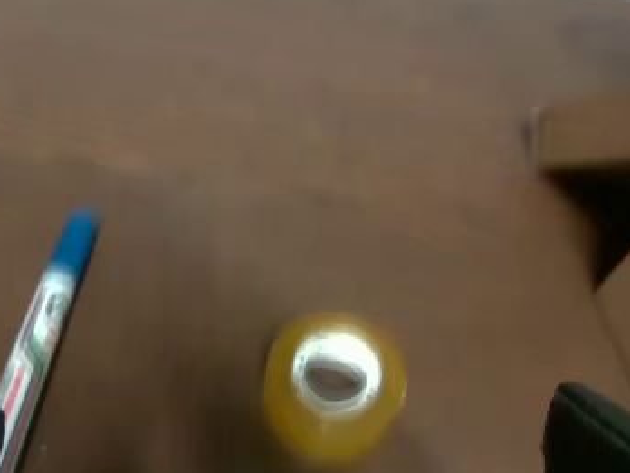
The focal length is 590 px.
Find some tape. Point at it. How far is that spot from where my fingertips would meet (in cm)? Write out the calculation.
Where the fingertips would meet: at (262, 411), depth ~ 9.5 cm
Tape: at (334, 370), depth ~ 25.5 cm
Forward = object depth - fingertip depth = 25.5 - 9.5 = 16.0 cm
Right of the fingertips ~ 2.9 cm
Down from the fingertips ~ 3.9 cm
Total distance = sqrt(forward**2 + right**2 + down**2) = sqrt(16.0**2 + 2.9**2 + 3.9**2) = 16.7 cm
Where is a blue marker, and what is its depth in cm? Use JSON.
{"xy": [37, 343], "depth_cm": 22.8}
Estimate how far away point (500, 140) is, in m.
0.386
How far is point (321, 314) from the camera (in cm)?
27.4
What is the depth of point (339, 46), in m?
0.440
